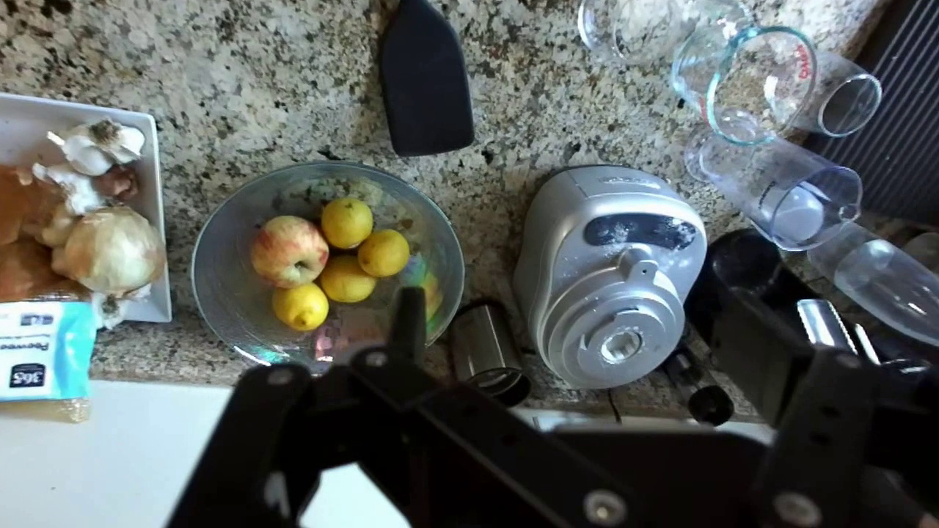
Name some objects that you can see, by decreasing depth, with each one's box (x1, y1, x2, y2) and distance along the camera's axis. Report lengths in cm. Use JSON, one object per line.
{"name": "clear drinking glass", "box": [808, 222, 939, 346], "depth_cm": 70.6}
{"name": "stainless steel cylinder", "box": [449, 300, 531, 406], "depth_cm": 70.1}
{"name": "clear drinking glass", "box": [671, 25, 817, 145], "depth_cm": 65.8}
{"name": "yellow lemon", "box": [319, 255, 377, 303], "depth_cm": 64.6}
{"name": "yellow lemon", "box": [357, 230, 410, 277], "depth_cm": 63.3}
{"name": "yellow lemon", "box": [272, 283, 329, 331], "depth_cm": 63.3}
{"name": "clear glass bowl", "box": [191, 161, 464, 374], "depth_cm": 61.5}
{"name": "yellow lemon", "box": [321, 197, 373, 249], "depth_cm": 61.0}
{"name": "silver kitchen appliance", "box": [514, 166, 706, 389], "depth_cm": 60.4}
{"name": "red yellow apple", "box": [251, 216, 329, 288], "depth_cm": 58.9}
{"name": "black spatula", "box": [380, 0, 474, 156], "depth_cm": 58.7}
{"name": "clear drinking glass", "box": [768, 52, 883, 137], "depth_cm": 58.2}
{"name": "garlic bulb", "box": [36, 203, 79, 248], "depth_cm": 55.9}
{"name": "clear drinking glass", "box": [684, 124, 862, 251], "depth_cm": 55.7}
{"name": "blue white plastic bag", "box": [0, 301, 97, 402], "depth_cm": 55.5}
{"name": "garlic bulb", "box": [32, 164, 105, 216], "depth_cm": 55.3}
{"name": "garlic bulb", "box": [52, 206, 166, 297], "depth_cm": 54.3}
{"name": "white rectangular tray", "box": [0, 93, 172, 323], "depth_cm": 52.4}
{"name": "garlic bulb", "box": [47, 119, 145, 176], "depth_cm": 52.4}

